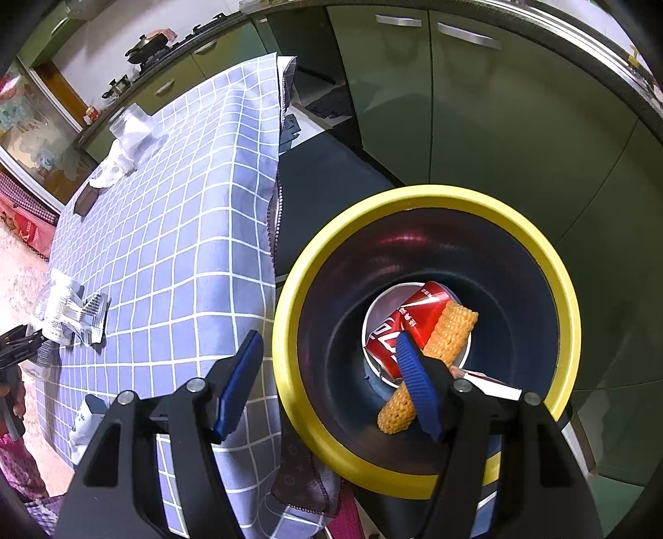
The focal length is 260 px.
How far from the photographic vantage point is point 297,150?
4.035ft

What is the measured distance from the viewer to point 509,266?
183 mm

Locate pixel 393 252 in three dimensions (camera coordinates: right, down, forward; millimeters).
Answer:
(60, -18, 229)

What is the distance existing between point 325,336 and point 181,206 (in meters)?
0.171

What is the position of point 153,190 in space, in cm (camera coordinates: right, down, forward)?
(-19.5, -9.2, 22.7)

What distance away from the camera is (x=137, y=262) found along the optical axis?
18.5 centimetres

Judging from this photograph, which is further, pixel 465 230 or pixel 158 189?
pixel 158 189

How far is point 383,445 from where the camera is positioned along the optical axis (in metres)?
0.171

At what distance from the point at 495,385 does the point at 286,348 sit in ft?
0.504

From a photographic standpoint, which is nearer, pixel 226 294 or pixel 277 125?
pixel 226 294

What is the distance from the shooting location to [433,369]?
0.084m

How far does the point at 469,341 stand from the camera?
25.5cm

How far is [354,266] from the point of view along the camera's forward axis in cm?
22.0

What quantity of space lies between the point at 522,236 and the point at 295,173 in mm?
1138

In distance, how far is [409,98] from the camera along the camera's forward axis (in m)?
0.517

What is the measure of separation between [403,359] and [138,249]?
23.8 cm
